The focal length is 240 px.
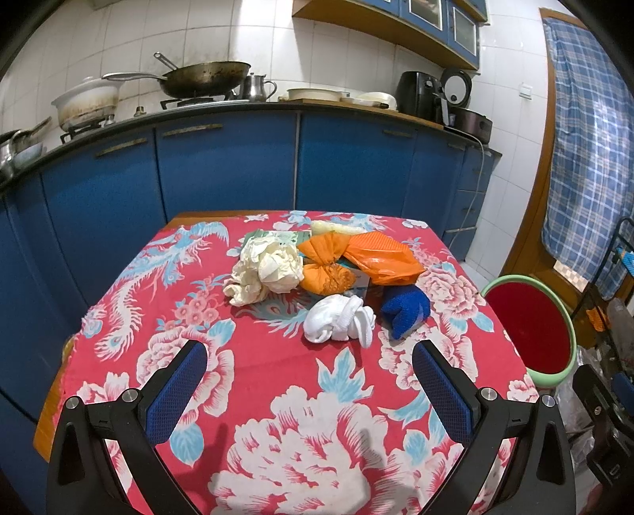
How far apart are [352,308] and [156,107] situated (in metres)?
1.113

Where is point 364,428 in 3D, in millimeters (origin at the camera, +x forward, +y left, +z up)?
(169, -43, -129)

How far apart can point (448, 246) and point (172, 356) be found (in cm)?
140.7

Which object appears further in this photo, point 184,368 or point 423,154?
point 423,154

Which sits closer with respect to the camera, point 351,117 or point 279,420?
point 279,420

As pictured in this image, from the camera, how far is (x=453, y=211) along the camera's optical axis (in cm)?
110.2

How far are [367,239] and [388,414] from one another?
0.195m

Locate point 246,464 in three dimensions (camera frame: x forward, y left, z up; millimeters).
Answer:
(139, 50, -147)

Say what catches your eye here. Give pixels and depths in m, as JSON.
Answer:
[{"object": "white wad", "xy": [339, 319], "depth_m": 0.222}, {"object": "red floral cloth", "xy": [277, 415], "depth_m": 0.177}, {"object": "orange knotted wad", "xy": [325, 266], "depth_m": 0.263}, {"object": "blue wad", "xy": [404, 308], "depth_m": 0.233}, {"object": "orange bag", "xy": [380, 258], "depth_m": 0.254}]

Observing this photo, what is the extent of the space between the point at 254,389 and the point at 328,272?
0.458 ft

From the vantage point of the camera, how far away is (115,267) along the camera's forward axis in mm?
551

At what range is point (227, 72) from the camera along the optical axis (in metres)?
0.527

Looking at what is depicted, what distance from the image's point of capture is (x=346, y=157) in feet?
2.313

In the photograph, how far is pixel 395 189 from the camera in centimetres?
85.7

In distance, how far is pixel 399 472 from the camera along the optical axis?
13.3cm

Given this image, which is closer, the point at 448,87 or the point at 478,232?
the point at 448,87

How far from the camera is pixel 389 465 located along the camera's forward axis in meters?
0.140

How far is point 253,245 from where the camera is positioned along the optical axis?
22.9cm
